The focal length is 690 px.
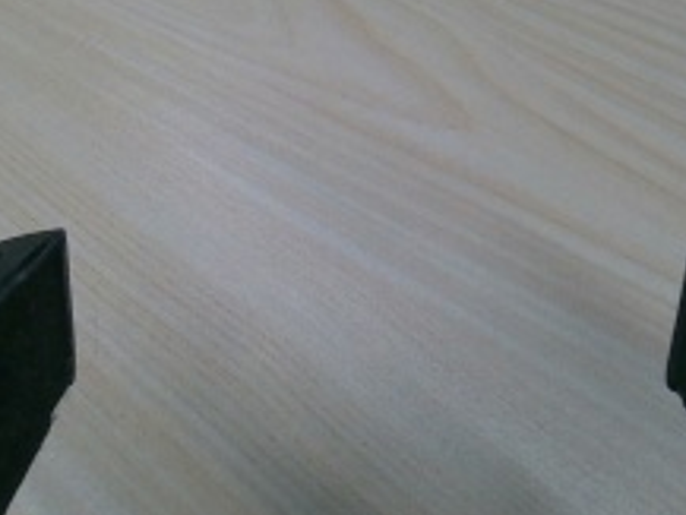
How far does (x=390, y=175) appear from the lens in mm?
170

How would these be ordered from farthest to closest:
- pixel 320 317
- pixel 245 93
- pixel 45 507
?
1. pixel 245 93
2. pixel 320 317
3. pixel 45 507

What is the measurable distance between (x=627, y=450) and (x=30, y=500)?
11.5 centimetres

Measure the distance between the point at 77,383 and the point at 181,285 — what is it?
30 millimetres

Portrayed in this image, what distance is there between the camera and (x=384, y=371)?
5.73 inches

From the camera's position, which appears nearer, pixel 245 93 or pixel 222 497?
pixel 222 497

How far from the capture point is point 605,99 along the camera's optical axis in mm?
183

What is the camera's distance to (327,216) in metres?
0.164

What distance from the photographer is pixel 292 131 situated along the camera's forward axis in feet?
0.578

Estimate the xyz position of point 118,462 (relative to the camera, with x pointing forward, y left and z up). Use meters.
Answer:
(0.135, 0.044, -0.040)

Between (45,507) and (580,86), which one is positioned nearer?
(45,507)

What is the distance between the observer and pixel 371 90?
0.601 ft

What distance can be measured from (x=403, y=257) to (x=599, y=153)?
58 millimetres

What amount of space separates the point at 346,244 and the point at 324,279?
1.0 centimetres

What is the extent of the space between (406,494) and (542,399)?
3.4 centimetres

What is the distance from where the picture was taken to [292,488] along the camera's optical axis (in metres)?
0.134

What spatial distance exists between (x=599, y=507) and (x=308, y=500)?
0.054m

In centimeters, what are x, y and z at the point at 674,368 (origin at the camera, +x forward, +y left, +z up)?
(9.8, -4.5, -1.5)

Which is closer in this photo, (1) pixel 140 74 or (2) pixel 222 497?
(2) pixel 222 497

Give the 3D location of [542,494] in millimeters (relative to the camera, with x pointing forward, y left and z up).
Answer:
(134, -37, -44)

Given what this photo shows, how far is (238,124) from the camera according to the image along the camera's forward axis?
17.7 centimetres

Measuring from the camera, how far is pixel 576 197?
0.548 feet

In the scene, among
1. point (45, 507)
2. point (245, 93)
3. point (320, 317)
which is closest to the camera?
point (45, 507)
